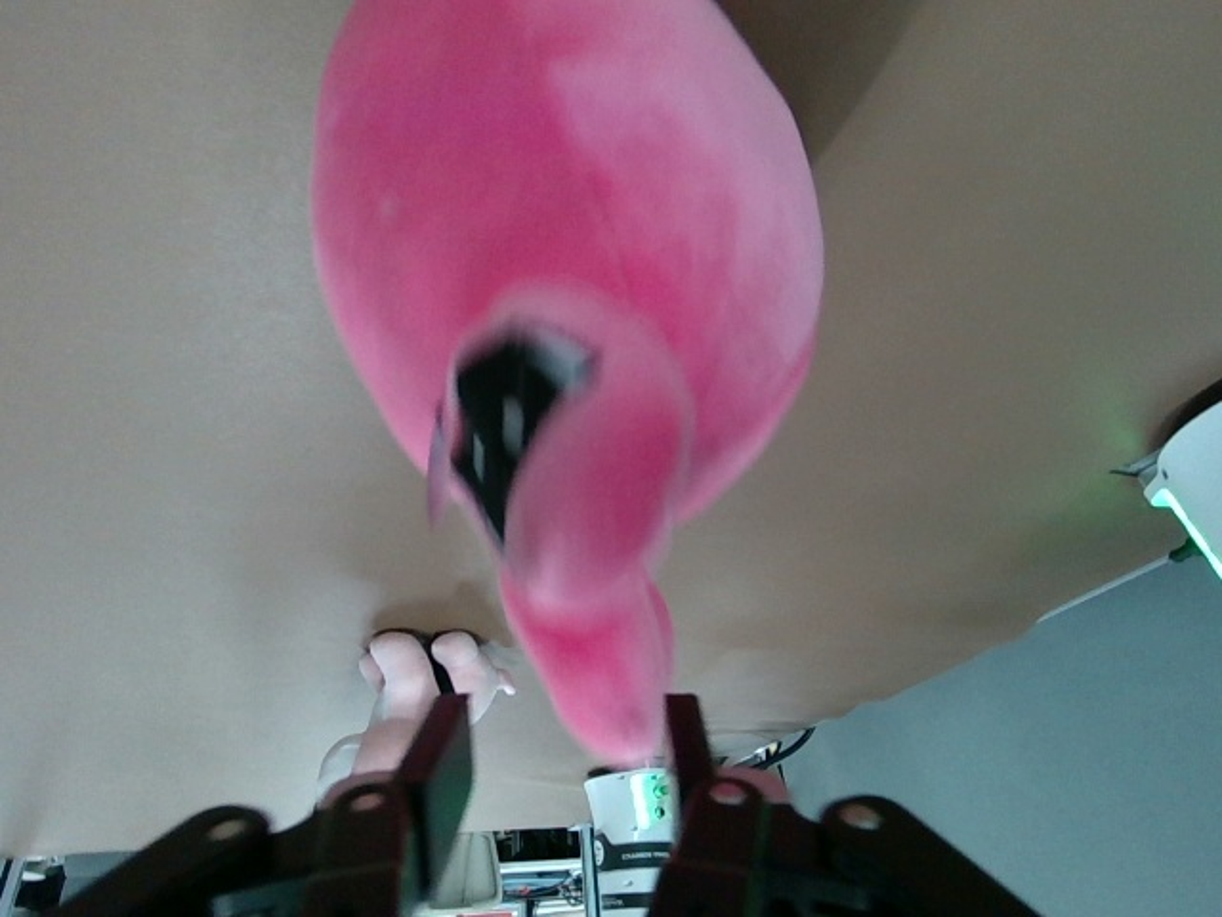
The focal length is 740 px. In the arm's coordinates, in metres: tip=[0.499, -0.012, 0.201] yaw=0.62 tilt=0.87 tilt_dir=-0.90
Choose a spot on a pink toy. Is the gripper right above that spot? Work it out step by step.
Pink toy: pixel (569, 243)
Spot straight below the gripper: (565, 684)
Error right in the image ≈ 0.007 m
Error up in the image ≈ 0.061 m
Image right, in the arm's axes = (cos(yaw), sin(yaw)) = (cos(0.62), sin(0.62)) = (0.814, 0.581)
Image up, in the arm's axes = (-sin(yaw), cos(yaw)) = (-0.581, 0.814)
Move = error right × image right + error up × image up = 0.007 × (0.814, 0.581) + 0.061 × (-0.581, 0.814) = (-0.030, 0.054) m
New position = tip + move = (0.499, -0.012) + (-0.030, 0.054) = (0.469, 0.042) m
Distance to move = √((-0.030)² + 0.054²) = 0.062 m
Lined up (within 0.02 m)? 0.062 ≥ 0.02, so no
